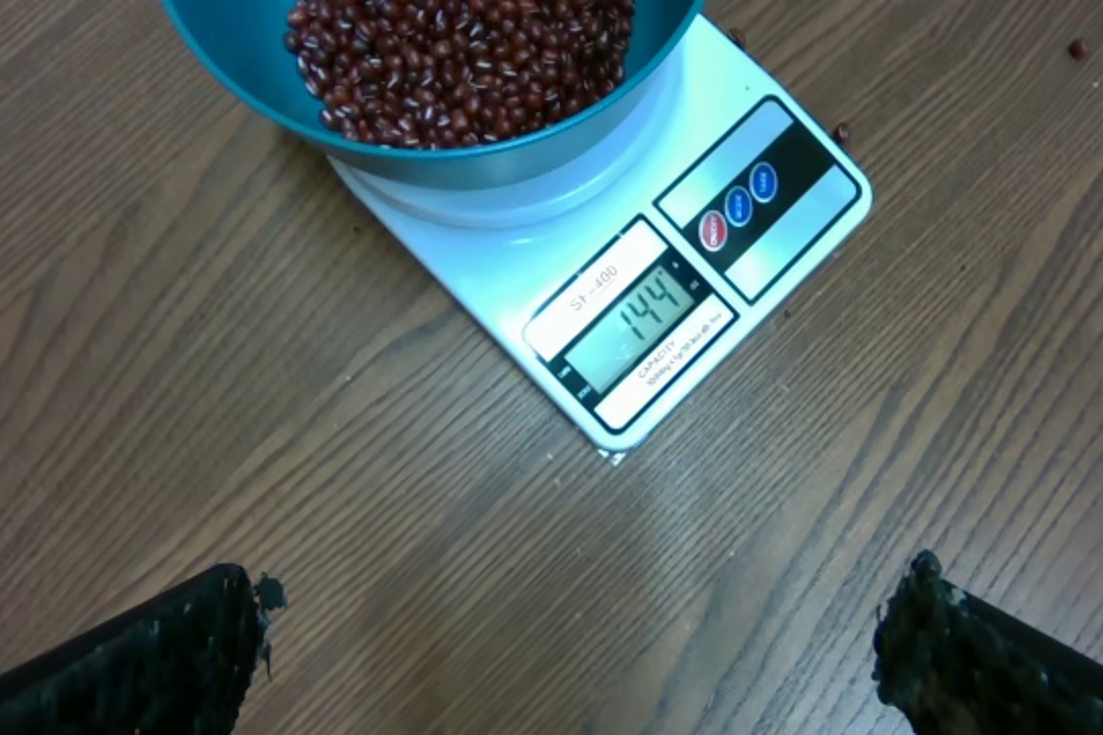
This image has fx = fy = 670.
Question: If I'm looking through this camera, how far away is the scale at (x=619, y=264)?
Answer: 25.5cm

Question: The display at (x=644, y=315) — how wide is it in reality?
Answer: 2.1cm

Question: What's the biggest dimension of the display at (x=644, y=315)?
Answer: 5.1cm

